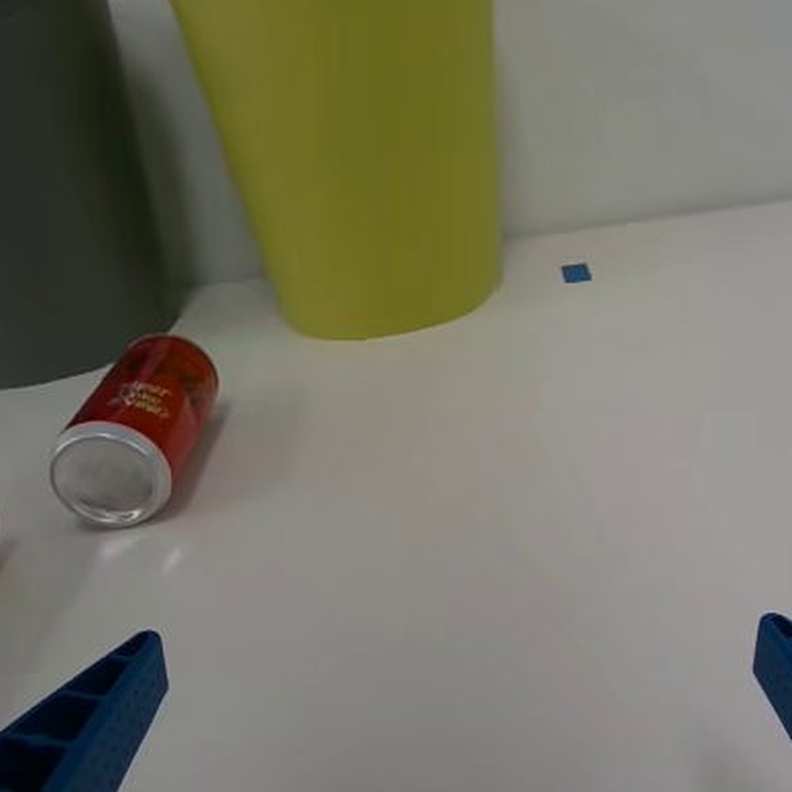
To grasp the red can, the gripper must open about 5.3 cm.
